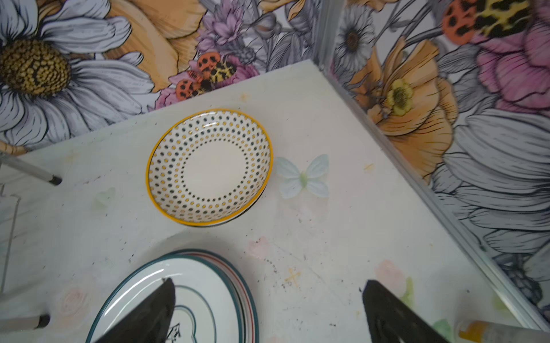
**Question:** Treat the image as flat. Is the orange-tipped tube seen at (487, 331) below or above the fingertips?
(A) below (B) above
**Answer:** (A) below

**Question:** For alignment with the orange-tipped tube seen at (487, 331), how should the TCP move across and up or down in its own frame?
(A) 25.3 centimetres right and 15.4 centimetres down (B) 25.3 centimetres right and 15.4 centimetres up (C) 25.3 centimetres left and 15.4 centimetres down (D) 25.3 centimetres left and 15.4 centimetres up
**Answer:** (A) 25.3 centimetres right and 15.4 centimetres down

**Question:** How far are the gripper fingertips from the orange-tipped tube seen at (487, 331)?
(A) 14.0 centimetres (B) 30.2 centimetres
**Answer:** (B) 30.2 centimetres

